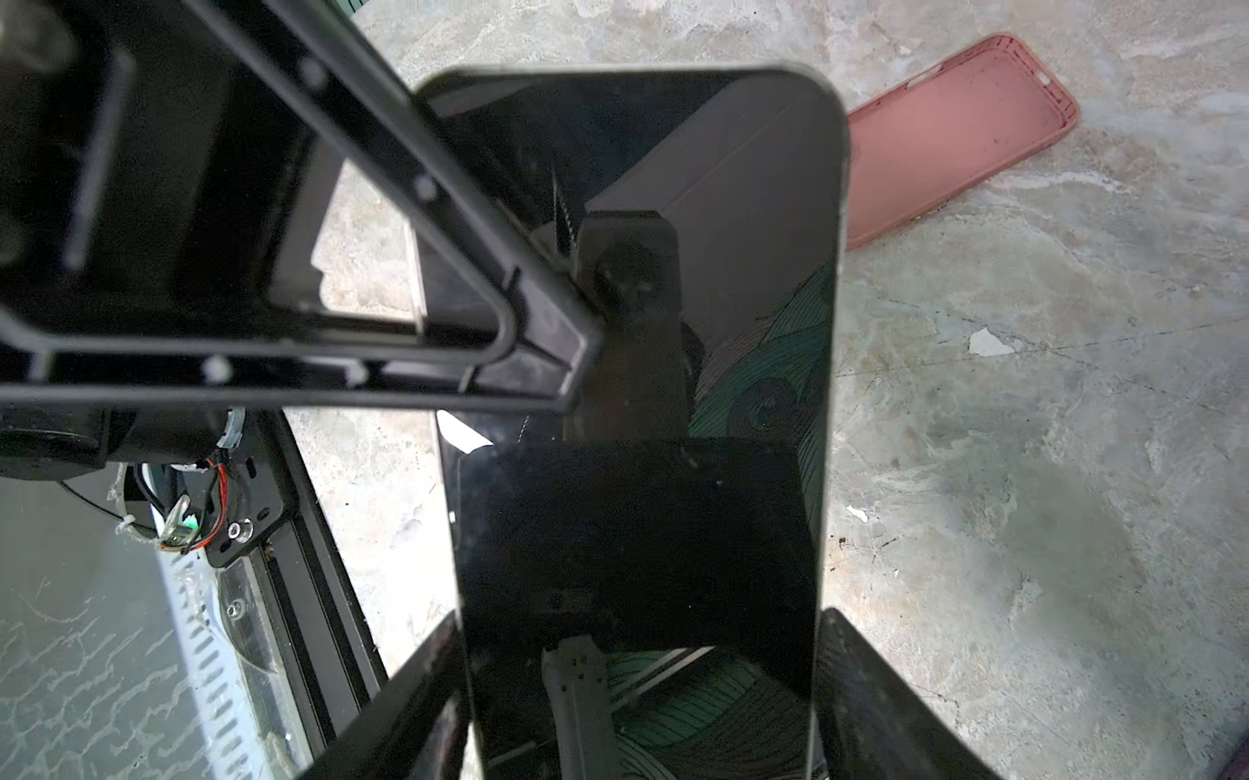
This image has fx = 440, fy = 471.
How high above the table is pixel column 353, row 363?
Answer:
21.4 centimeters
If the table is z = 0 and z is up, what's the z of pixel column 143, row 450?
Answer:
5.1 centimeters
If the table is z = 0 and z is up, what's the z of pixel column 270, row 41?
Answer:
23.4 centimeters
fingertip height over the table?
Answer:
16.3 centimeters
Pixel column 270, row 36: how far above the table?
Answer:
23.4 centimeters
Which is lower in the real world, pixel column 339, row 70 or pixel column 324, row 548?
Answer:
pixel column 324, row 548
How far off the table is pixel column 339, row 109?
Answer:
22.8 centimeters
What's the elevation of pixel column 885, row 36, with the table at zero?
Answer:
0.0 centimeters
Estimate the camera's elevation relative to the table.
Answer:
26.4 centimeters
